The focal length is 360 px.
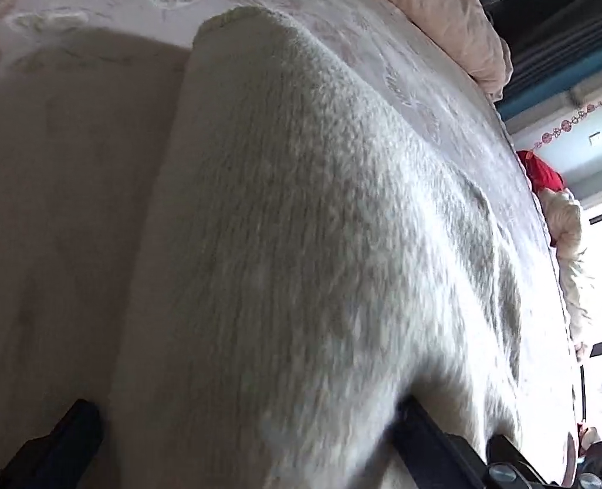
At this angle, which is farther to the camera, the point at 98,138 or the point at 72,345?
the point at 98,138

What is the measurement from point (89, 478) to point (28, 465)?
0.125ft

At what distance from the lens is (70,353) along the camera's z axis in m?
0.09

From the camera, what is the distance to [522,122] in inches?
64.65

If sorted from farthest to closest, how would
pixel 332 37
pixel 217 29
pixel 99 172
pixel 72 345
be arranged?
1. pixel 332 37
2. pixel 217 29
3. pixel 99 172
4. pixel 72 345

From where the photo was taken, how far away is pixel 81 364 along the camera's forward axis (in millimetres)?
91

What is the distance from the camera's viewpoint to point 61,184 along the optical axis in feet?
0.35

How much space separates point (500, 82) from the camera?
1.23 m

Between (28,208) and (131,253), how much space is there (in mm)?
41

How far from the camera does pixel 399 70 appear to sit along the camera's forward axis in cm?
46.8

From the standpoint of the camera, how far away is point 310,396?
77 mm

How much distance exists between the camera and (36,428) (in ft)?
0.24

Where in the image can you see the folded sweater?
[302,295]

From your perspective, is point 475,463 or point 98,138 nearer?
point 475,463

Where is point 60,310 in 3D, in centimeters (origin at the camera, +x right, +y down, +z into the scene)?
(-7.5, 1.9, 9.3)

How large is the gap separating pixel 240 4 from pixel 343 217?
0.26m

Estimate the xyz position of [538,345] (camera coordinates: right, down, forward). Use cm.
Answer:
(40.8, 14.7, 49.6)

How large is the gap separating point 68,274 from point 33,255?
0.01m
